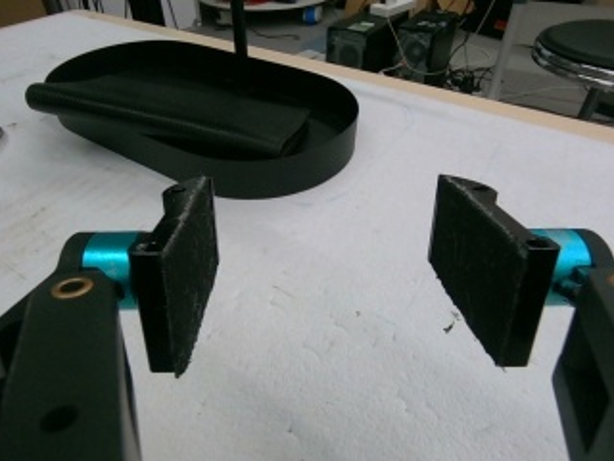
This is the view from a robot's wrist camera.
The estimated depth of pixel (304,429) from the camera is 164 mm.
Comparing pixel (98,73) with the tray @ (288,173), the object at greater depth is pixel (98,73).
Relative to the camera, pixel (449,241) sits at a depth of 108 mm.
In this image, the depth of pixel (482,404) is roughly 173 mm.
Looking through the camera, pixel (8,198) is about 275 mm away.
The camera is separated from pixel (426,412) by 170 mm.
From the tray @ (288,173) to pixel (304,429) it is 153 mm.
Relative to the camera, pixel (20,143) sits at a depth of 331 mm.
